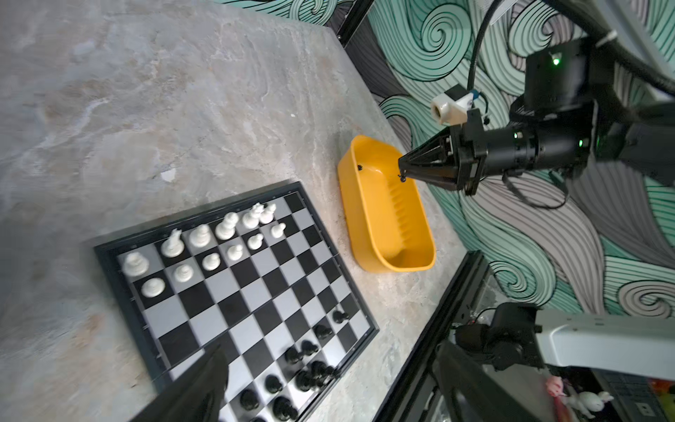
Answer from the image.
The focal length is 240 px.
[request] In the frame, are the jaws right or left of the yellow tray at (390, 232)?
[reply] left
[request] To get to the board at (251, 306) in this view, which way must the yellow tray at (390, 232) slide, left or right?
[reply] left
[request] As seen in the frame, should the yellow tray at (390, 232) be carried up or down to reach the board at (251, 306)?
[reply] down
[request] If the robot picked up the board at (251, 306) and set it down at the yellow tray at (390, 232), would the object move farther from the camera or closer to the camera?
[reply] farther
